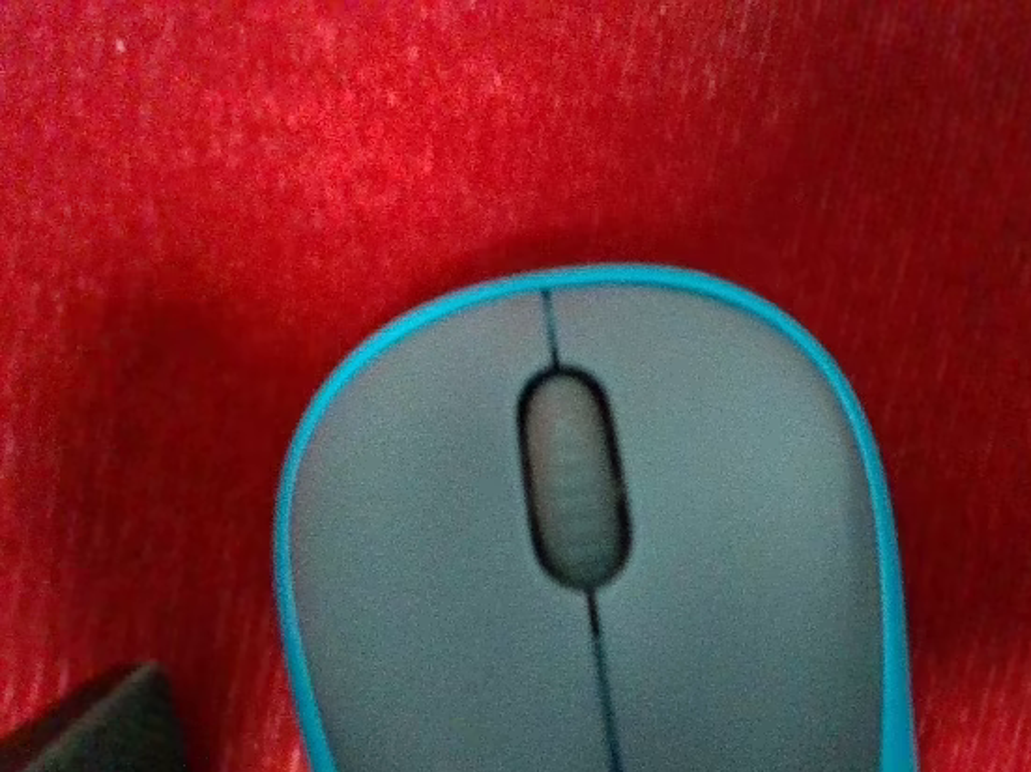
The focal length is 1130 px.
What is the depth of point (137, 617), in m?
0.116
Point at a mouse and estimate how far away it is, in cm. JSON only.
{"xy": [588, 578], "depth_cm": 9.7}
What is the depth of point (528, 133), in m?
0.115
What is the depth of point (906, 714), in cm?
10.2
